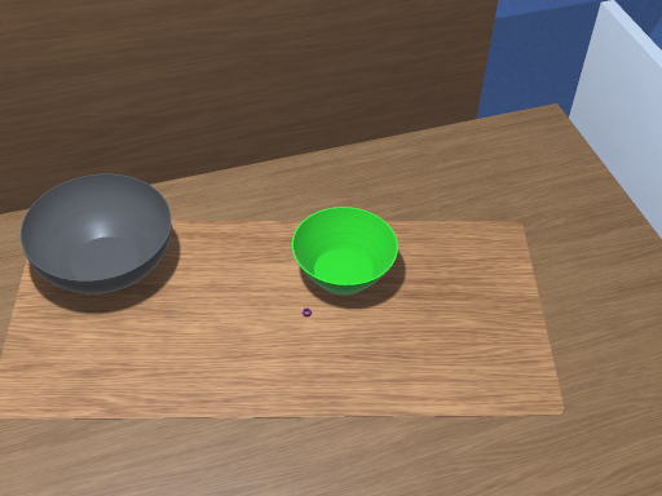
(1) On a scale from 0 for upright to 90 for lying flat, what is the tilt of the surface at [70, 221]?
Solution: 45 deg
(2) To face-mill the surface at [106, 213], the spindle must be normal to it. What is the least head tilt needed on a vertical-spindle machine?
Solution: 43 deg
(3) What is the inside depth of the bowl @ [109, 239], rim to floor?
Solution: 65 millimeters
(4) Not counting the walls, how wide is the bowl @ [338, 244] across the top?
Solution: 122 millimeters
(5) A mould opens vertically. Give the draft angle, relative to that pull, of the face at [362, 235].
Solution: 30 deg
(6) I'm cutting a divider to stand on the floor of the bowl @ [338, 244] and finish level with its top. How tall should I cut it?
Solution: 47 millimeters
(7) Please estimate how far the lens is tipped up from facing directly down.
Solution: 42 deg
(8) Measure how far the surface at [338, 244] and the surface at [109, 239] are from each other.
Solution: 287 millimeters
